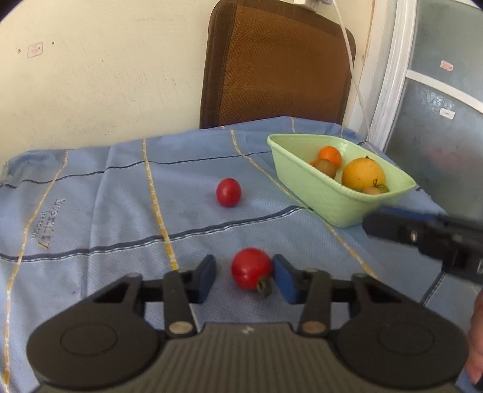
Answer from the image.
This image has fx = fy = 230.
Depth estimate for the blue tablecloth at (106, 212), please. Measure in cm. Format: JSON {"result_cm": 20.0}
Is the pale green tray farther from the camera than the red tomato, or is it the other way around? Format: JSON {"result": "pale green tray"}
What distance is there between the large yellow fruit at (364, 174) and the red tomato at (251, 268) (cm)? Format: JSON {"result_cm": 19.3}
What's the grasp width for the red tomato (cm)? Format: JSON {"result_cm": 3.0}
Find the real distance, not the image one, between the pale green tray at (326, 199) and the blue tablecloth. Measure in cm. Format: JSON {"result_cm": 22.7}
